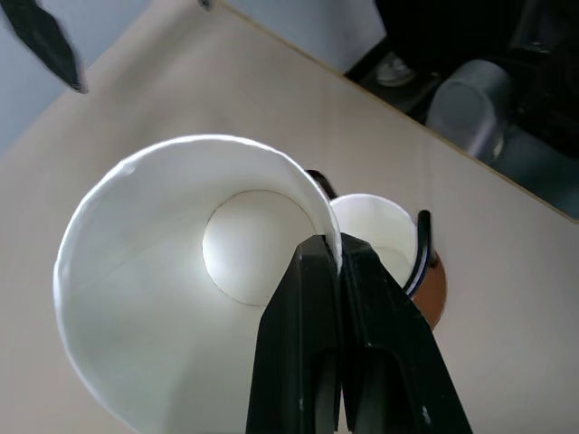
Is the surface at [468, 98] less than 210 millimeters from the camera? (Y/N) N
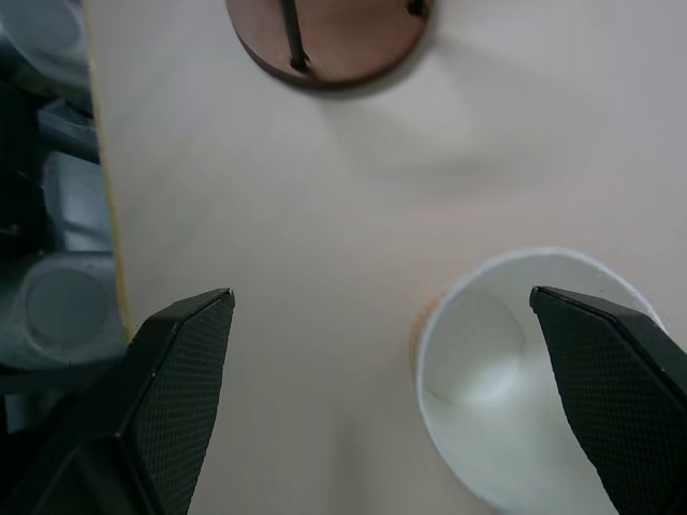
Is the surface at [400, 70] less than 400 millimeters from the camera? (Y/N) Y
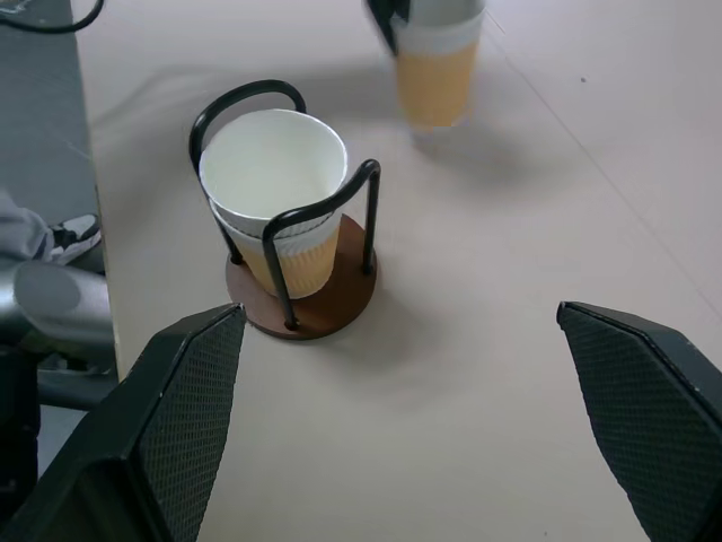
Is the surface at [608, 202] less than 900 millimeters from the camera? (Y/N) Y
